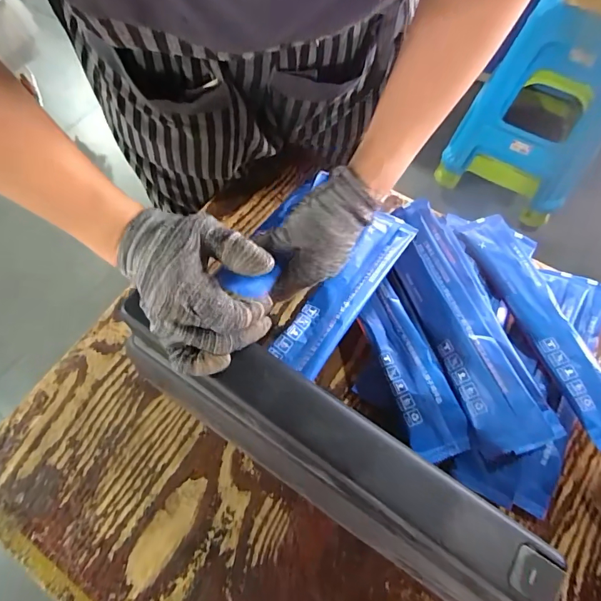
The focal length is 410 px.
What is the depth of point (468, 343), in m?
0.429
